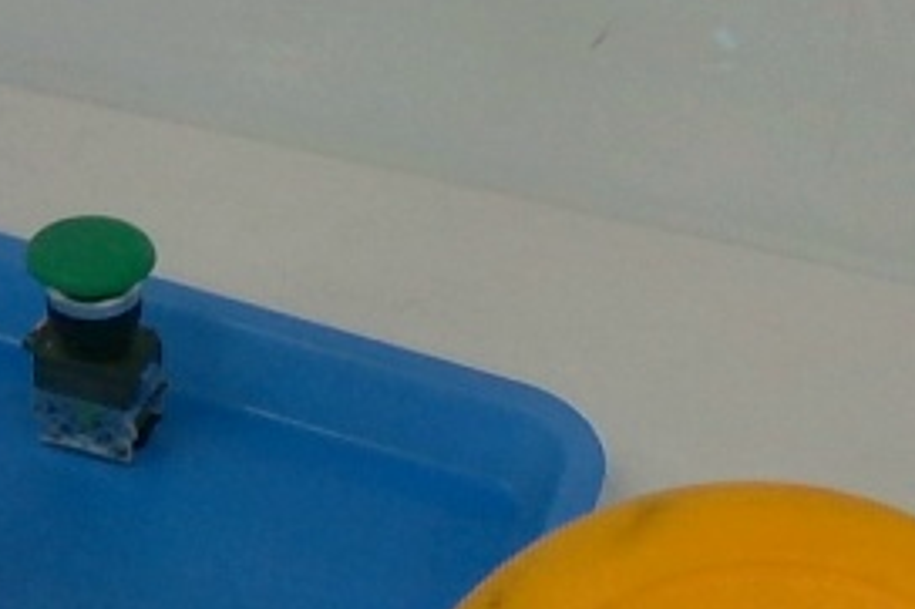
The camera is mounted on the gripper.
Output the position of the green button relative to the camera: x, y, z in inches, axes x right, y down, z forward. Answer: (-5.4, -2.4, 15.7)
